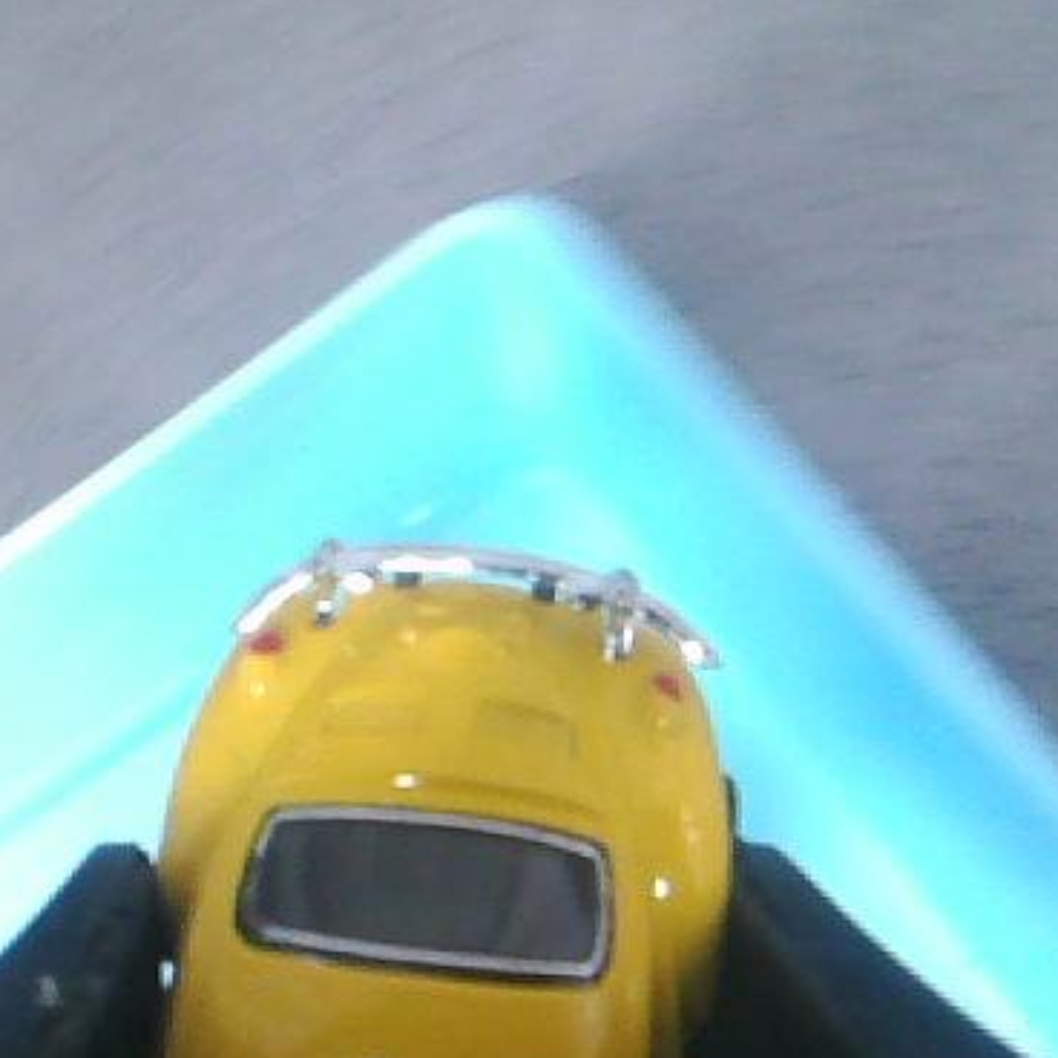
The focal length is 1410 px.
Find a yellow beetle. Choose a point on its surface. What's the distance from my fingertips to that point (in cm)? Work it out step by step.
Where the fingertips would meet: pixel (427, 1021), depth ~ 11.6 cm
Yellow beetle: pixel (447, 840), depth ~ 10.2 cm
Ahead = object depth - fingertip depth = 10.2 - 11.6 = -1.4 cm
Right of the fingertips ~ 0.1 cm
Down from the fingertips ~ -1.7 cm
Distance = sqrt(ahead**2 + right**2 + down**2) = sqrt((-1.4)**2 + 0.1**2 + (-1.7)**2) = 2.2 cm
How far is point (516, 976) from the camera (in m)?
0.096
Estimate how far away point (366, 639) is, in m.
0.116
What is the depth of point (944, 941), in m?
0.267
